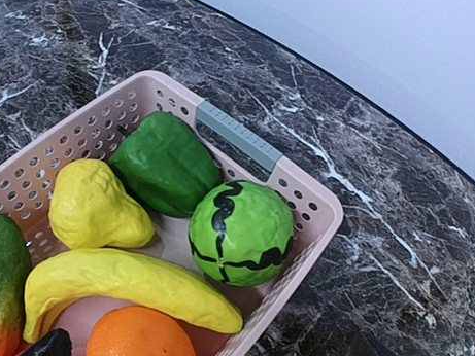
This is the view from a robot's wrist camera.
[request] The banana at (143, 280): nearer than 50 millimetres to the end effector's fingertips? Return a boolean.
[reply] false
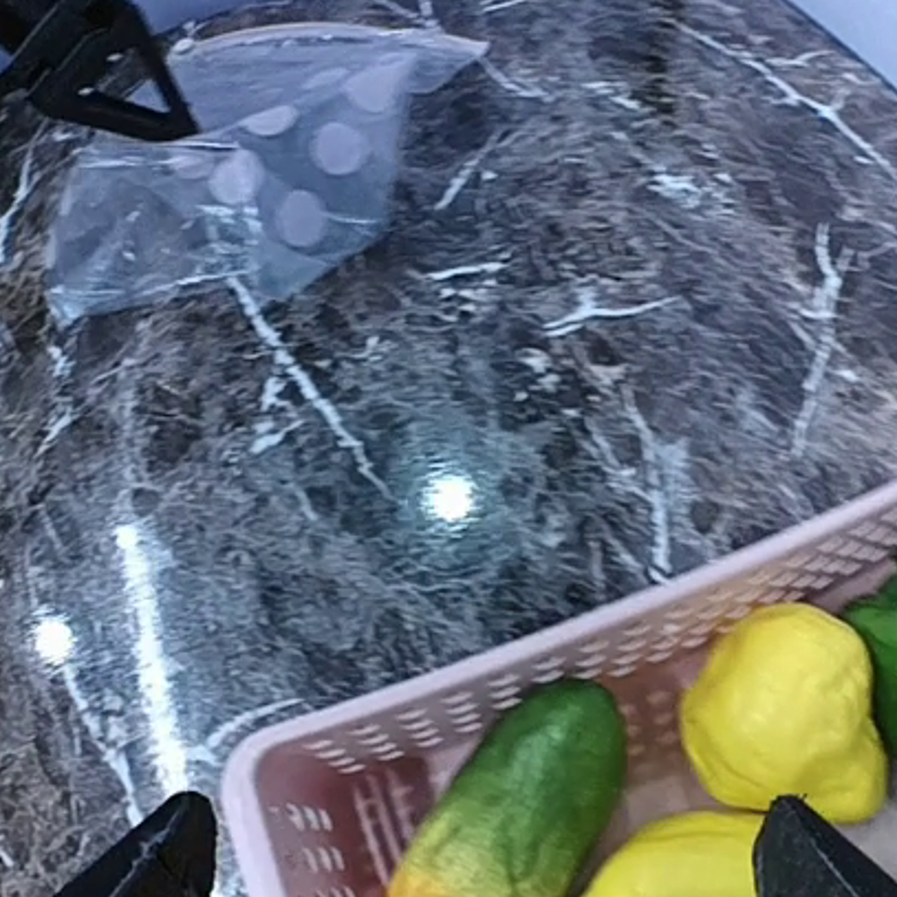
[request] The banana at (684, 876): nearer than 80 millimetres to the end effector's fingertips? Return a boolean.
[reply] false
